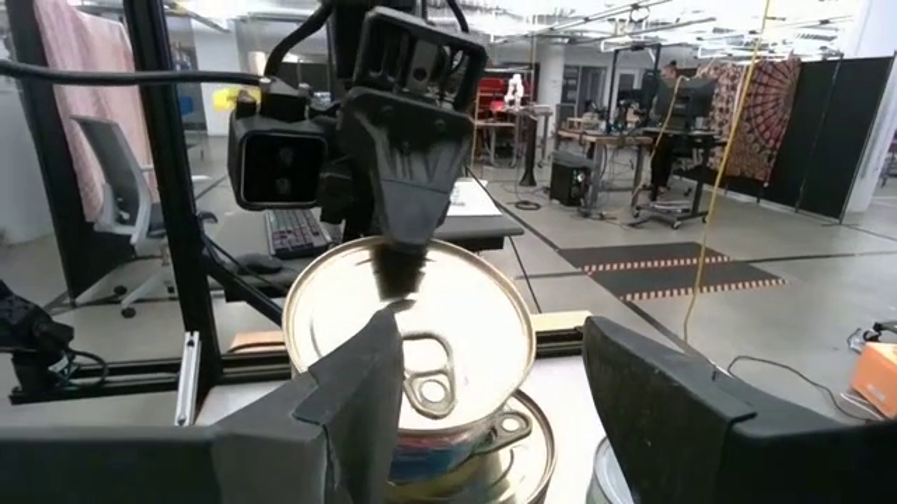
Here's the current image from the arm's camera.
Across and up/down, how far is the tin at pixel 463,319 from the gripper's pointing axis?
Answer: 0.7 centimetres to the left, 2.6 centimetres down
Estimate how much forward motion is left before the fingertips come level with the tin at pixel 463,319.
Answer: ~5.3 centimetres
